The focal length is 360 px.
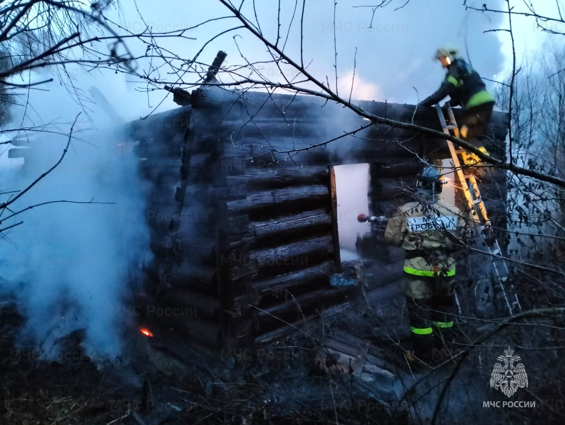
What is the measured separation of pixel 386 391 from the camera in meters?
3.76

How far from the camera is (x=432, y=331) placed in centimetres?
431

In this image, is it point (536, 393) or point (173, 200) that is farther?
point (173, 200)

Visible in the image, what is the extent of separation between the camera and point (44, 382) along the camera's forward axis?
4082mm

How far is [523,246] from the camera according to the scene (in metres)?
4.56

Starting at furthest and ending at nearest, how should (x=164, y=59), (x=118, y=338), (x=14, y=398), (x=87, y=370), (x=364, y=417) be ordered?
(x=118, y=338)
(x=87, y=370)
(x=14, y=398)
(x=364, y=417)
(x=164, y=59)

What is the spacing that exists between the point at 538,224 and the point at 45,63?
459 cm

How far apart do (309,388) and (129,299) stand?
3969 mm

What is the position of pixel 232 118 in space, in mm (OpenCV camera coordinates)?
(-622, -1168, 4395)

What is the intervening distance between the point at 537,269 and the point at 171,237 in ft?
12.4

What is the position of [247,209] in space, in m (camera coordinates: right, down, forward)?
(-0.44, -0.04, 4.45)

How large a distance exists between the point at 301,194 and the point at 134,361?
10.6 ft

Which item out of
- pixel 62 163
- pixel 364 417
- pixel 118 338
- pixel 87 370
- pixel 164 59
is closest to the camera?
pixel 164 59

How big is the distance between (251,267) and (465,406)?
2673 mm

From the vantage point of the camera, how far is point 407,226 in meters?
4.41

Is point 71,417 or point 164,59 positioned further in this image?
point 71,417

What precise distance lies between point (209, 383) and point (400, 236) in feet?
9.46

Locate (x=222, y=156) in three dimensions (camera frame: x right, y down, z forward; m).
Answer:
(-0.73, -0.67, 4.29)

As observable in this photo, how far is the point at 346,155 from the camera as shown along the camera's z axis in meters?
5.72

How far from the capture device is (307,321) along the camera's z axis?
5.12 m

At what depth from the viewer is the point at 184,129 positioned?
5.05 m

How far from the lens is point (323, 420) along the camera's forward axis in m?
2.87

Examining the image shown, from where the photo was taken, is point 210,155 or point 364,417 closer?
point 364,417
